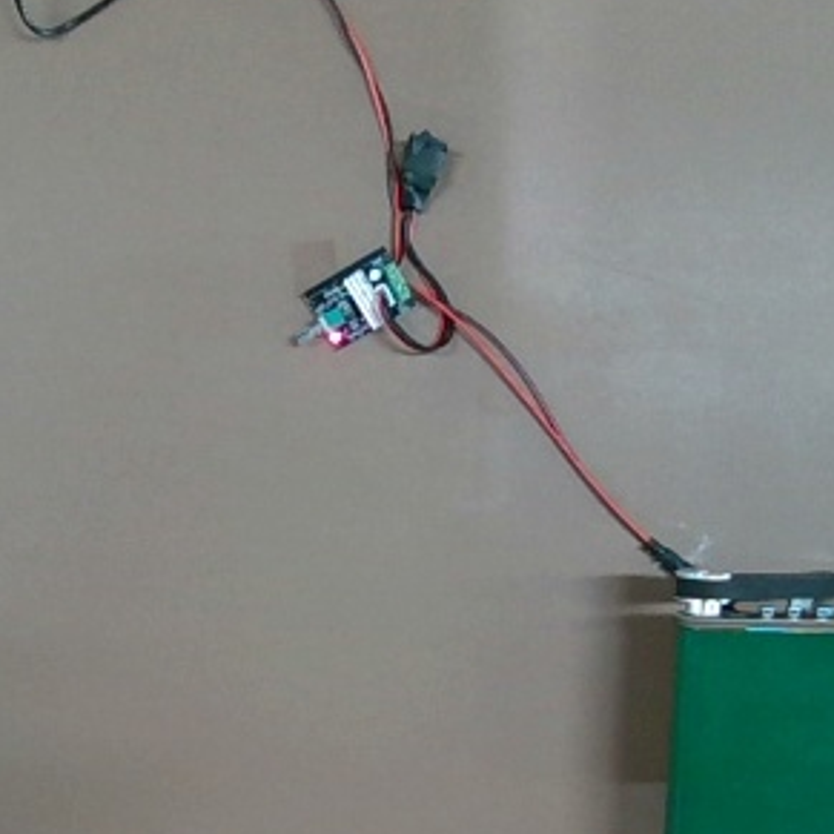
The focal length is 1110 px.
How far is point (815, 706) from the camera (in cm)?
55.5
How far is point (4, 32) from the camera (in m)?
0.567
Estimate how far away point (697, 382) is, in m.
0.603
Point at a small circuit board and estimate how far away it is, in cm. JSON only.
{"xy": [371, 293], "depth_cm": 57.8}
